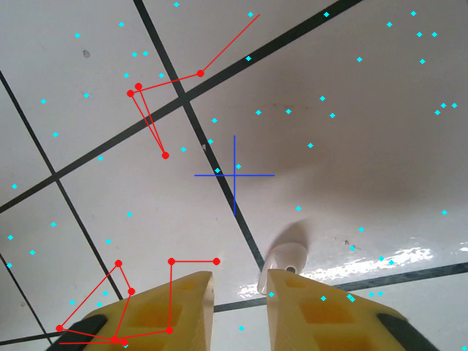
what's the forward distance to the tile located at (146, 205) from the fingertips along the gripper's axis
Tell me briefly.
58 millimetres more.
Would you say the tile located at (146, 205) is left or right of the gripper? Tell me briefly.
The tile located at (146, 205)? left.
